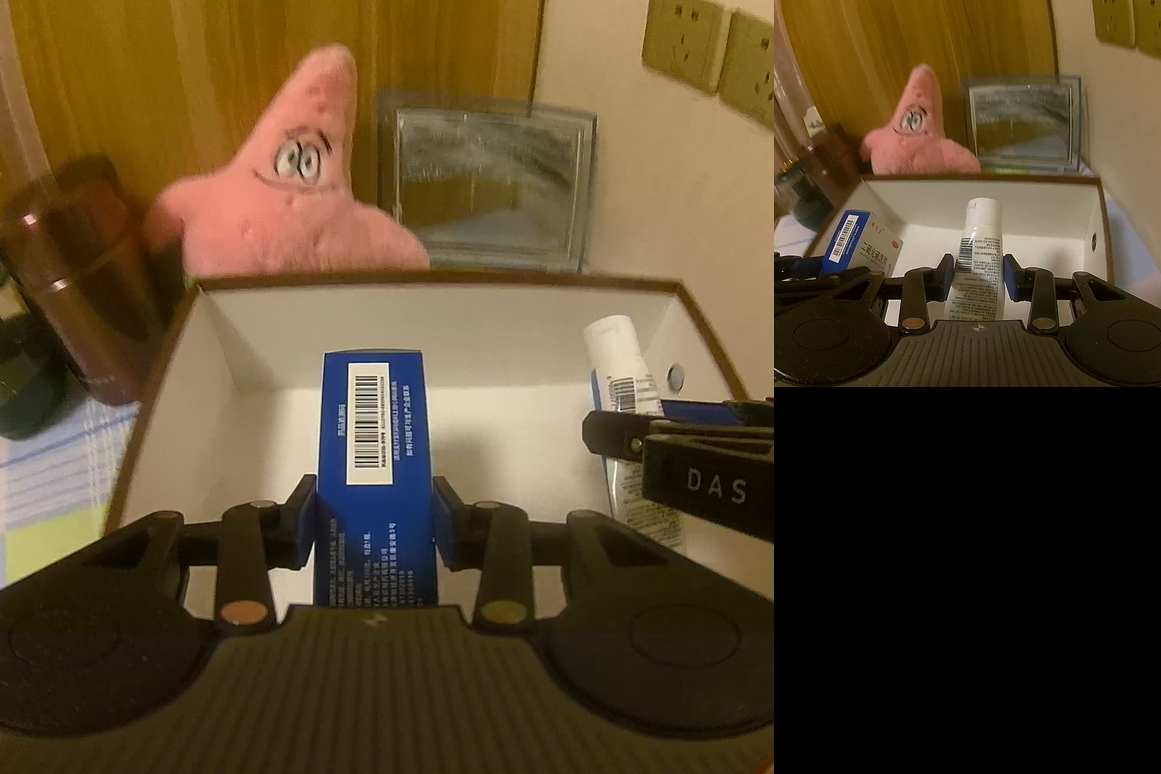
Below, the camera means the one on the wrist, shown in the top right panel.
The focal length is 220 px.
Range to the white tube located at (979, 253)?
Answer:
13.0 cm.
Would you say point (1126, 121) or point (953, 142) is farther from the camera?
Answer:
Point (953, 142).
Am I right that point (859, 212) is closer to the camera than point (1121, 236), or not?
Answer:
Yes.
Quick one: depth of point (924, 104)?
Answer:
34.5 cm.
